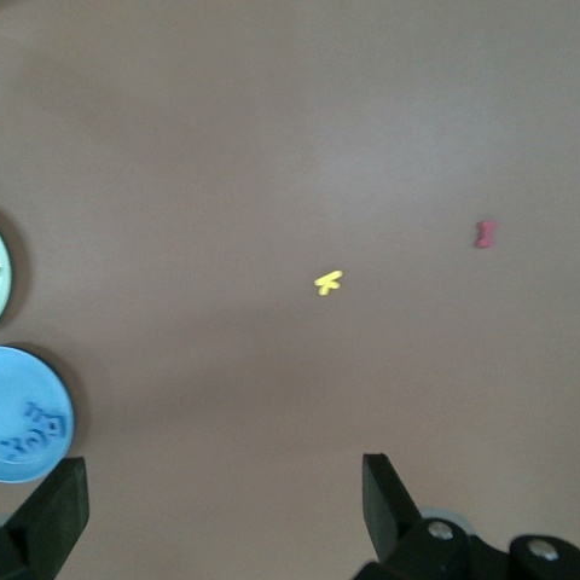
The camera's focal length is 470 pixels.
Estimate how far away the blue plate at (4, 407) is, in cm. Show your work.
Real size: about 19.4 cm
Opposite edges: (4, 347), (4, 481)
Size in pixels = 481 - 347 = 134 px
Distance = focal length * real size / size in pixels = 470 * 19.4 / 134 = 68.0 cm
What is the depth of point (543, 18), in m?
0.537
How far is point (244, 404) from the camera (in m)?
0.634
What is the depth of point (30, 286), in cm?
64.0
